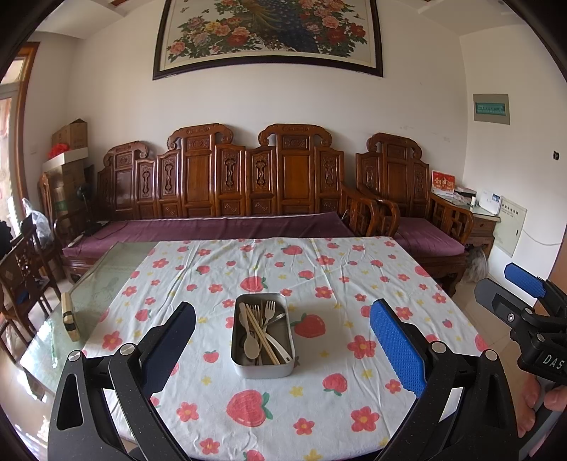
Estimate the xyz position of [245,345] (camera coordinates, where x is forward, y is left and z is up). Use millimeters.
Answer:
(417, 80, -220)

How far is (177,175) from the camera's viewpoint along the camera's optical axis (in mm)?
1432

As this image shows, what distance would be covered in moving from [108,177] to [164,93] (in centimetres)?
86.1

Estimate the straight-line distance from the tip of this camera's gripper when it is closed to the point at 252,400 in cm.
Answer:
32.7

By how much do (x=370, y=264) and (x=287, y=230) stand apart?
618mm

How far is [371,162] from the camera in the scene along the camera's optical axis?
1.474 metres

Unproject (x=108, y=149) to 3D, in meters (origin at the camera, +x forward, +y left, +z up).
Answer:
(1.337, 1.545, 0.809)

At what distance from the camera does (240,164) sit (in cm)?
144.4

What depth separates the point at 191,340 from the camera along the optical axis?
0.440 meters

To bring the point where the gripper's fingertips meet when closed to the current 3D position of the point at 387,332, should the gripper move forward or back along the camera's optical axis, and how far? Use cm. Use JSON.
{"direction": "back", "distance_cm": 4.0}

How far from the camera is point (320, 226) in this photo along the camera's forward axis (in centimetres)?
133.1

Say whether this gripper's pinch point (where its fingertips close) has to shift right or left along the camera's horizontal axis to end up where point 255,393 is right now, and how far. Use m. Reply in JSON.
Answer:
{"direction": "left", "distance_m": 0.052}

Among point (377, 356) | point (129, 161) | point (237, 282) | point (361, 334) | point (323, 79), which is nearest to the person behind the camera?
point (377, 356)

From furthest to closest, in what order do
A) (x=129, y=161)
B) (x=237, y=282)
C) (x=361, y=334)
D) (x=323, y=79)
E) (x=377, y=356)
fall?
(x=129, y=161), (x=323, y=79), (x=237, y=282), (x=361, y=334), (x=377, y=356)

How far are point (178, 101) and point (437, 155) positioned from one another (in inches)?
86.30

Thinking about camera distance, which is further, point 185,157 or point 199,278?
point 185,157

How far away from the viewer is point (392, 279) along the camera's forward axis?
0.658m

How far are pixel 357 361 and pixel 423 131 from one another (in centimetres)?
186.2

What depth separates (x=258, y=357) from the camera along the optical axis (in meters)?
0.405

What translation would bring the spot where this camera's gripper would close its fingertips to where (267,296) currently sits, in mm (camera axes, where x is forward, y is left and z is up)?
(401, 39, -103)

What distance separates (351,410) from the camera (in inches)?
11.61

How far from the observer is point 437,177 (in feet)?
4.874

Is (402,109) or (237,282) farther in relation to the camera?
(402,109)

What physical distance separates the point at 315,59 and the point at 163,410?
192.7 centimetres

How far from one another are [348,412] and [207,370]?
291 millimetres

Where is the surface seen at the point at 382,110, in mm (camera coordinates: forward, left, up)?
(1349, -775, 1020)

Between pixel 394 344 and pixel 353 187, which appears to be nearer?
pixel 394 344
